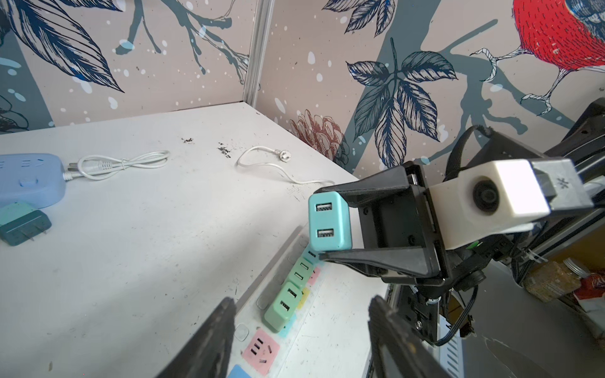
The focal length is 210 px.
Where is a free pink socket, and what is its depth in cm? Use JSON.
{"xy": [259, 355], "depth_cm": 24.9}
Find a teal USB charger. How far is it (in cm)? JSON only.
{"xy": [328, 206], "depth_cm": 15.9}
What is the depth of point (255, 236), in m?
0.404
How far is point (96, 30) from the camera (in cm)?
44.3
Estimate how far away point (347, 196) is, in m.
0.187
